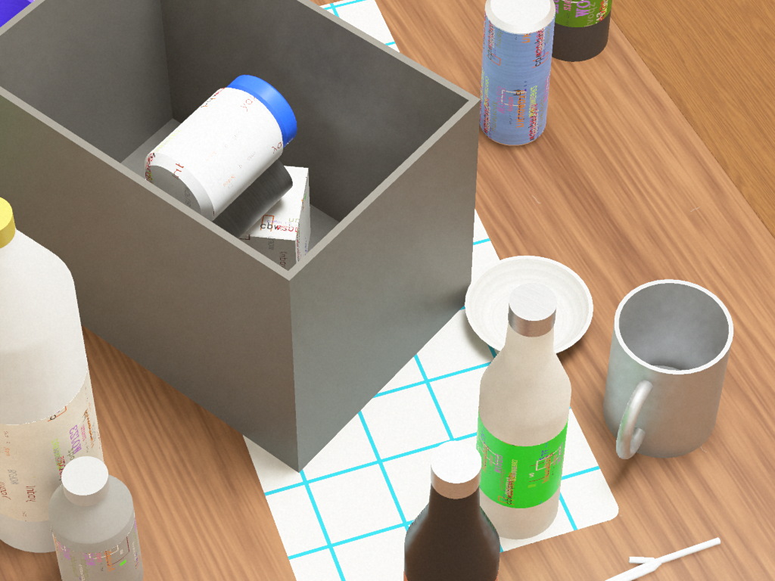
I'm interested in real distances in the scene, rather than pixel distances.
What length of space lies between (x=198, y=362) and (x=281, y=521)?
0.414 feet

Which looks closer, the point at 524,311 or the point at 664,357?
the point at 524,311

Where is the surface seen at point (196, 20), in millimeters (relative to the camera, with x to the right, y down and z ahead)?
(-142, -201, 1722)

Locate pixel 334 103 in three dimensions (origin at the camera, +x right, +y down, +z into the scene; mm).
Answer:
(-38, -135, 1671)

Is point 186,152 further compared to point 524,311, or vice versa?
point 186,152

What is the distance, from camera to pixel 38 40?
1.635 m

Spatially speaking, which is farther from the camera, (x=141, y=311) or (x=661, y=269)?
(x=661, y=269)

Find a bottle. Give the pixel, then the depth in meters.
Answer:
(524, 420), 1.492 meters

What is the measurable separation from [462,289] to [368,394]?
4.38 inches

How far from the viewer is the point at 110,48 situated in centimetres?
171.6

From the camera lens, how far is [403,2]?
1.926 metres

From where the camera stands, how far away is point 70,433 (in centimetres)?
150.7

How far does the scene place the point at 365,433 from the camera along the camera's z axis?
165.7cm

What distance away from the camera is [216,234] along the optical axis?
58.55 inches

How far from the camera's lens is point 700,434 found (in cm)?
163.7

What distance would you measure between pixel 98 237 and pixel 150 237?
6.6 centimetres

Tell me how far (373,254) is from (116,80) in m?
0.308

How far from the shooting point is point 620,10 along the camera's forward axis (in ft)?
9.808
